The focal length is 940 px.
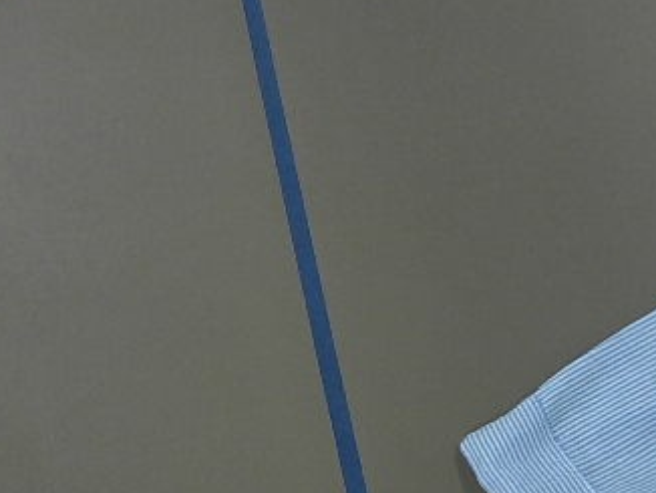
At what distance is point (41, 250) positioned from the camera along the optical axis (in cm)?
52.0

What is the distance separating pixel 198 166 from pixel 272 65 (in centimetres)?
6.8

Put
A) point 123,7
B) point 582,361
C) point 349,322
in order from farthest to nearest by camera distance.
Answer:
1. point 123,7
2. point 349,322
3. point 582,361

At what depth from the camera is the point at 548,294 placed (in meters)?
0.456

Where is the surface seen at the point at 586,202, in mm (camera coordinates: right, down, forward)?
(130, -23, 466)

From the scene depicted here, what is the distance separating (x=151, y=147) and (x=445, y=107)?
0.523 ft

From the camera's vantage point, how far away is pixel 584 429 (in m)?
0.432

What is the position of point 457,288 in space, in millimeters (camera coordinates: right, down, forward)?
(65, 21, 466)

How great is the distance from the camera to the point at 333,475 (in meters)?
0.451

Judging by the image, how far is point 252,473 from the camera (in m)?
0.460

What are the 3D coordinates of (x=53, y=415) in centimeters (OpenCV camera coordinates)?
(-14.0, 8.7, 49.1)

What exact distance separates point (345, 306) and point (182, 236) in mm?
96

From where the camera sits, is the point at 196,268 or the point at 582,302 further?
the point at 196,268

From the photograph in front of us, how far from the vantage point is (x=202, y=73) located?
0.532 meters

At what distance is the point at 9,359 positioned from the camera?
1.658 ft

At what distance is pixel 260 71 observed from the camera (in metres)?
0.525

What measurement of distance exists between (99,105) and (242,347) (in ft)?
0.530

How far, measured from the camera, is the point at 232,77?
52.8 centimetres

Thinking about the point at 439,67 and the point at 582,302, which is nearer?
the point at 582,302

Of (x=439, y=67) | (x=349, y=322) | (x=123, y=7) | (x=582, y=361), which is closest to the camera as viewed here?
(x=582, y=361)

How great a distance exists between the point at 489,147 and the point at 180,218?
0.547 ft

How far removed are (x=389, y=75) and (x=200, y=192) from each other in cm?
11.8

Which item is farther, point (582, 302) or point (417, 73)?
point (417, 73)
